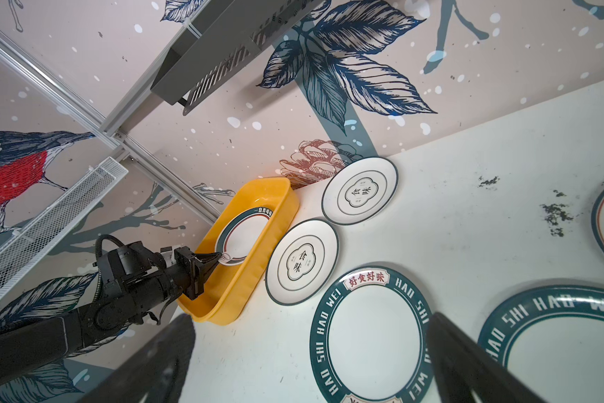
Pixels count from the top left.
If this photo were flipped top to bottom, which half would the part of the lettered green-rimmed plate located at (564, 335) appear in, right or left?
Right

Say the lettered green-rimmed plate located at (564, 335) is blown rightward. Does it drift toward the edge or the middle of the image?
The edge

